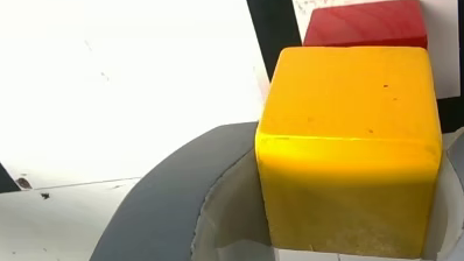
How wide is the yellow cube at (350,147), for grasping purposes in inches?
Answer: 1.6 in
In this picture, how far from the camera is the red cube at (364,22) in inches?
Answer: 6.3 in
